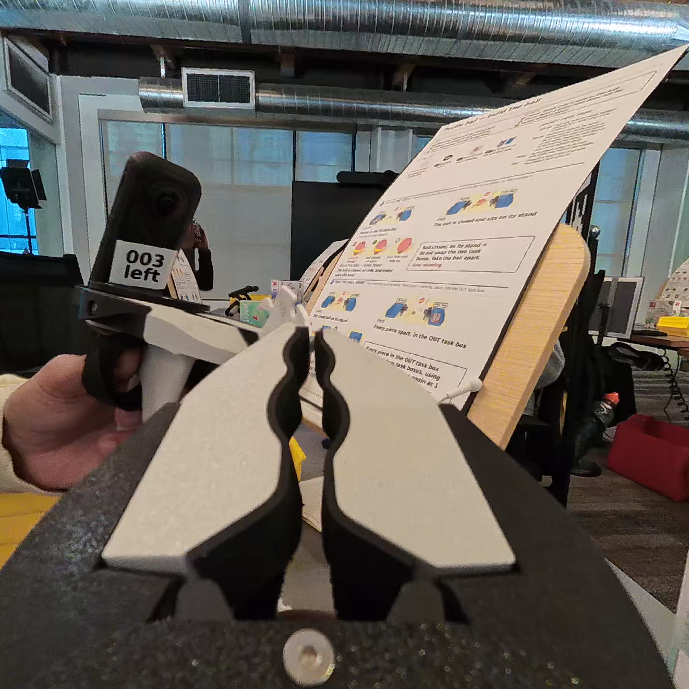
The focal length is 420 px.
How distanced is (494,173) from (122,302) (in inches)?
15.38

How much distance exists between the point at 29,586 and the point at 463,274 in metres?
0.375

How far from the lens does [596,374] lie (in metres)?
1.331

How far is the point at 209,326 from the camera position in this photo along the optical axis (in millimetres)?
179

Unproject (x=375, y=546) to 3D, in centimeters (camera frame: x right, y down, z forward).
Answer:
(0.5, 3.2, 6.5)

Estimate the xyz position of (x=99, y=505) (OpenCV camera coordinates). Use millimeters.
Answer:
(-41, 27, 66)

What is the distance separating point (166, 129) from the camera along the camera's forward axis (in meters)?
4.842

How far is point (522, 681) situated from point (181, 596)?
4.3 cm

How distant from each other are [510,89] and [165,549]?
578.2 cm

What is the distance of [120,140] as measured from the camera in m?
4.752

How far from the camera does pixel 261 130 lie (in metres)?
5.076

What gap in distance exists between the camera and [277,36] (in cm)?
310.3

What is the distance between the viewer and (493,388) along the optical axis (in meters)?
0.311

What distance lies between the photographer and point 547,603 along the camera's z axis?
5.9 centimetres

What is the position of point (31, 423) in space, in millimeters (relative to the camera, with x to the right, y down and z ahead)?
(-182, 47, 227)

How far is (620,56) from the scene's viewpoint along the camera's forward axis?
3541 millimetres
